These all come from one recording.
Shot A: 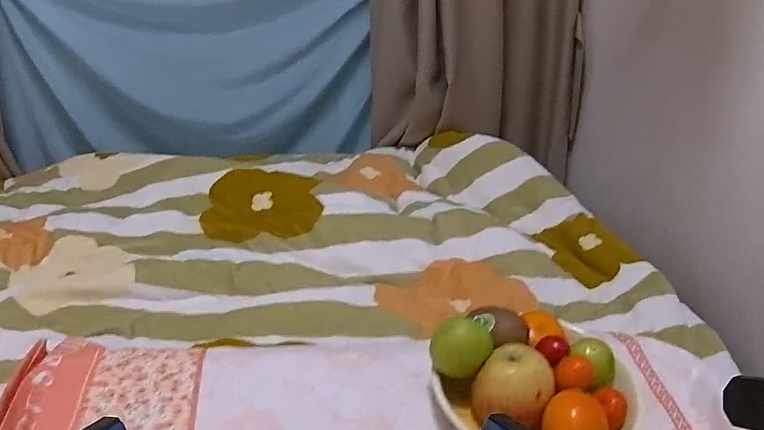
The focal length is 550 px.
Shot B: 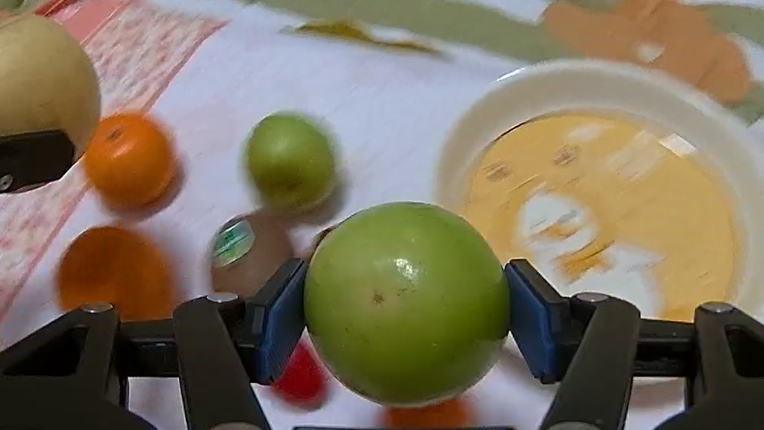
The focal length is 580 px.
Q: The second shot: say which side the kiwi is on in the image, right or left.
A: left
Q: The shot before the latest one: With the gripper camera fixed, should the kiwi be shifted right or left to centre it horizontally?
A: left
